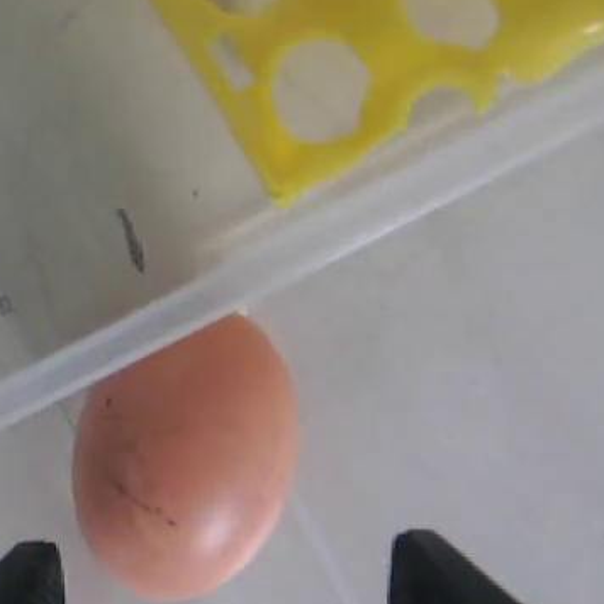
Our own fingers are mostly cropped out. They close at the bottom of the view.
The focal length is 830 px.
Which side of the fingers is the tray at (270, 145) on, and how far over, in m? The left/right gap between the gripper fingers and the tray at (270, 145) measures 0.008m to the right.
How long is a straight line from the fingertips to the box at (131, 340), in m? The gap from the gripper tips to the box at (131, 340) is around 0.076m.
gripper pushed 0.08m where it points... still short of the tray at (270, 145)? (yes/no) No.
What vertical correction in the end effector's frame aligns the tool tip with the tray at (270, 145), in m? For the arm to point straight at the tray at (270, 145), its up/down shift in the gripper's own frame is 0.059m up.
